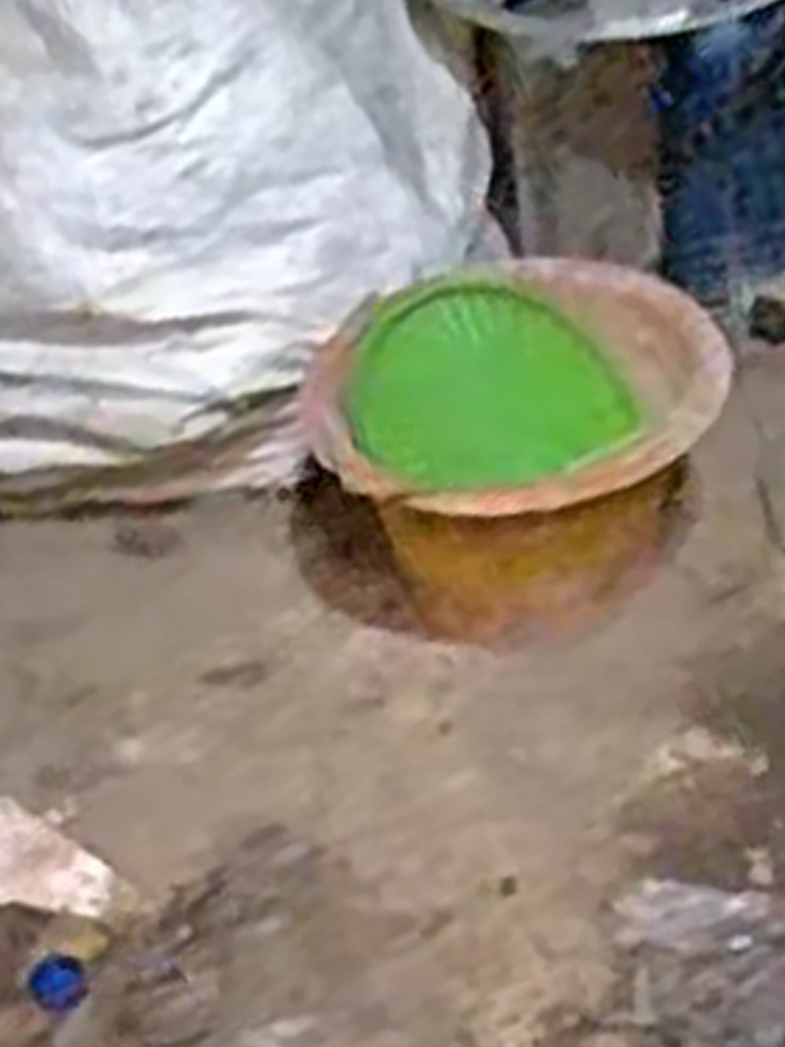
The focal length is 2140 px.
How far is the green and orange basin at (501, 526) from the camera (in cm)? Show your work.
Opposite edges: (303, 395), (730, 395)
Physical size ≈ 26.9 cm
Size in the image = 730 − 303 = 427 px
Depth = focal length × physical size ÷ size in the image = 2140 × 26.9 ÷ 427 = 134.8 cm
